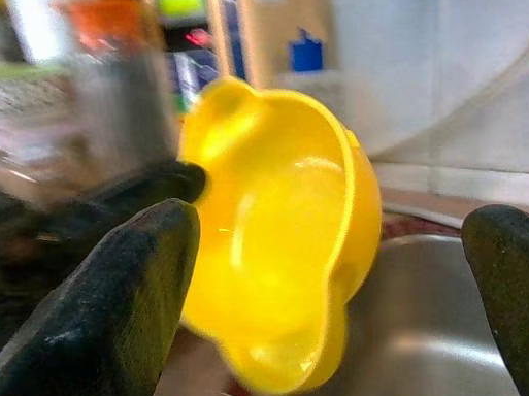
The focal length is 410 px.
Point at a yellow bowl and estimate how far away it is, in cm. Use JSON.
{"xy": [289, 206], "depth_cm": 21.1}
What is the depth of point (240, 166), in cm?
22.0
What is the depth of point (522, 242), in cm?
7.9
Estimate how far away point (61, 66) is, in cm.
40.6
